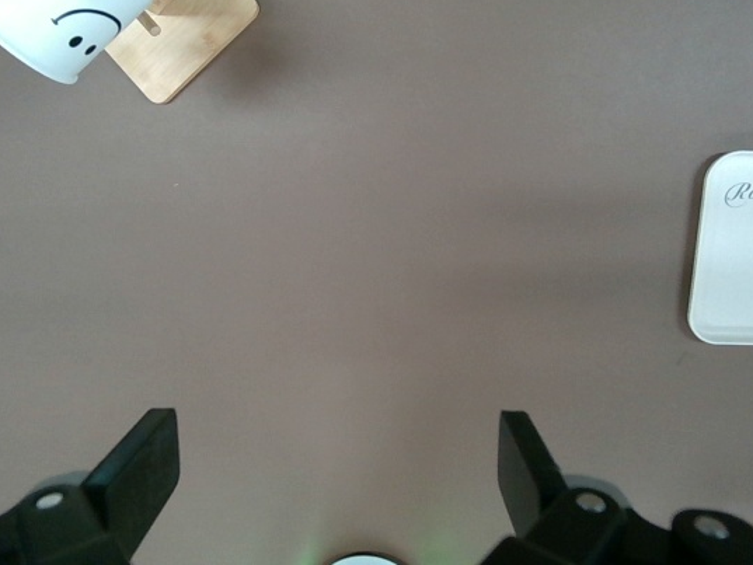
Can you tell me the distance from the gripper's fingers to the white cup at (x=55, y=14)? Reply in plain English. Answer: The Euclidean distance from the gripper fingertips to the white cup at (x=55, y=14) is 0.292 meters.
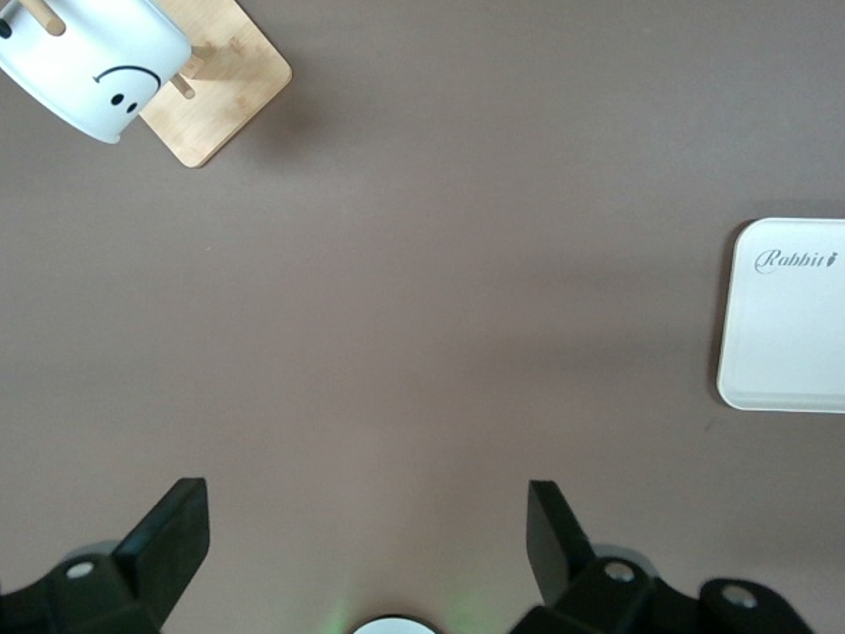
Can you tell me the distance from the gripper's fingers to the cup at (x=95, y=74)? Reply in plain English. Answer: The Euclidean distance from the gripper fingertips to the cup at (x=95, y=74) is 0.293 meters.
